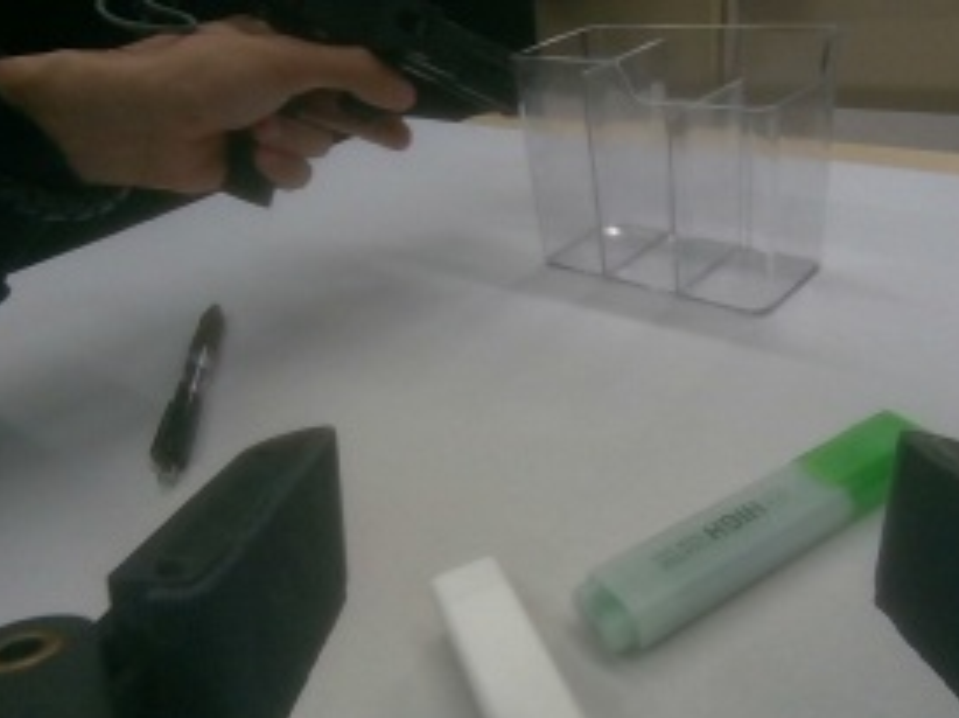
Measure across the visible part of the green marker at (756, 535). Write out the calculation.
Actual span ≈ 2.3 cm
Edge pixels: (732, 495), (775, 567)
Span in pixels = √((775 − 732)² + (567 − 495)²) = 84 px
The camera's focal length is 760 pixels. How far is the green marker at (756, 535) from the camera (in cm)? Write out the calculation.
Depth = focal length × actual span / span in pixels = 760 × 2.3 / 84 = 20.8 cm
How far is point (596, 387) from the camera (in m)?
0.299
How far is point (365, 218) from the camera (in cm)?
48.6
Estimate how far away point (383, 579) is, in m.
0.231
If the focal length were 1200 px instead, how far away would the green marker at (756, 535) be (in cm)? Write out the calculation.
Depth = focal length × actual span / span in pixels = 1200 × 2.3 / 84 = 32.9 cm
